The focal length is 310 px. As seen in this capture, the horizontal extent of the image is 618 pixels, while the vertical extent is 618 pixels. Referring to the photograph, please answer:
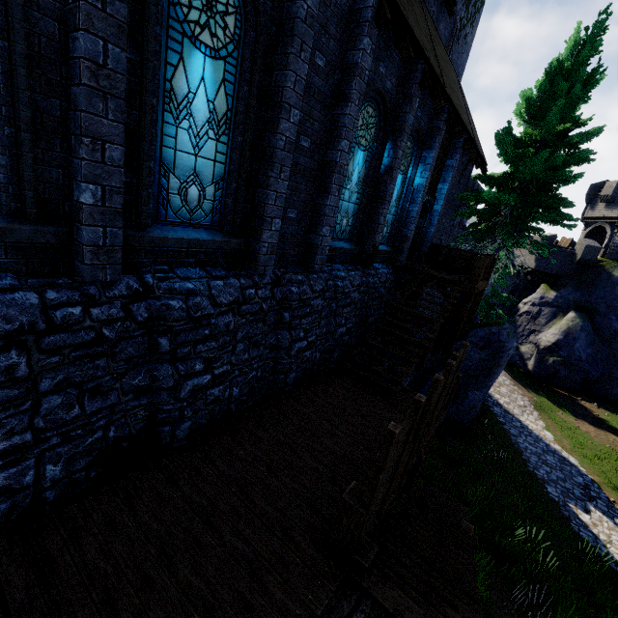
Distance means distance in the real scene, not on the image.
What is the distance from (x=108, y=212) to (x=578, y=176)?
17183 millimetres

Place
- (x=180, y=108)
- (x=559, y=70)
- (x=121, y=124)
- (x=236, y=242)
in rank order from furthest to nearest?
(x=559, y=70)
(x=236, y=242)
(x=180, y=108)
(x=121, y=124)

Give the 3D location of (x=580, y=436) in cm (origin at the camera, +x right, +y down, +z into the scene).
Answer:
(1636, 770, 1859)

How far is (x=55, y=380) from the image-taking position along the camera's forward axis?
12.4 ft

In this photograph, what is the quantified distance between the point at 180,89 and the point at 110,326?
3.52 meters

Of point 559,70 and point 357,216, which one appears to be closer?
point 357,216

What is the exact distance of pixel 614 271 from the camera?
2641 centimetres

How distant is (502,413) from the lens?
63.1ft

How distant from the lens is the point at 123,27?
11.0ft

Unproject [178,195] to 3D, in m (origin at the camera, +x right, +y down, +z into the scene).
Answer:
(-2.10, -1.82, 4.96)

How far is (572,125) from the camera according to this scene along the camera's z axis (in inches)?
558

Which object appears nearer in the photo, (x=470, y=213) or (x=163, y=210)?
(x=163, y=210)

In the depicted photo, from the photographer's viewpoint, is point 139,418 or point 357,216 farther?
point 357,216

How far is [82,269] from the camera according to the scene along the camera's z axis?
153 inches

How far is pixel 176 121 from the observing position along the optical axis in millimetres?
4551

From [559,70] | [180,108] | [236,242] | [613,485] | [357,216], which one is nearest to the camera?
[180,108]

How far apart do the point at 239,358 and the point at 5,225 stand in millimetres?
4007

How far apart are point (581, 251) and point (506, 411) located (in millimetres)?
18006

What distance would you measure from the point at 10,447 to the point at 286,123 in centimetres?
612

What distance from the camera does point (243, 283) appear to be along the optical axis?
609 cm

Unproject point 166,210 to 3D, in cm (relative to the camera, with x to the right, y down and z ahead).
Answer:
(-225, -157, 489)

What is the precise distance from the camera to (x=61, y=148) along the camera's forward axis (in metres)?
3.61

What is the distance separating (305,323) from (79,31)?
6.17m
